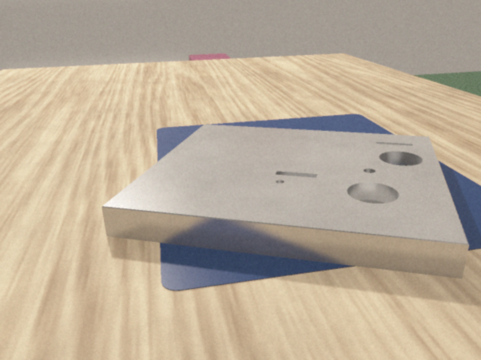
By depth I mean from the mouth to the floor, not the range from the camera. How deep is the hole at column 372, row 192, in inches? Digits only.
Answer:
0.5
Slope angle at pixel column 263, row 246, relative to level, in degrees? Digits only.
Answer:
90
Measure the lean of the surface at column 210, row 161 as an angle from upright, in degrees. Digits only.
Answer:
90
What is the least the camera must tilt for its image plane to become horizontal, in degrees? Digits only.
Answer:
67
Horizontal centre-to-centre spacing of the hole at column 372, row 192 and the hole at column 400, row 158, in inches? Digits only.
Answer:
2.6
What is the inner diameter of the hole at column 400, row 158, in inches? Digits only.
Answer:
1.2
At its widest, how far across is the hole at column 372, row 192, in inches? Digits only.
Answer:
1.2
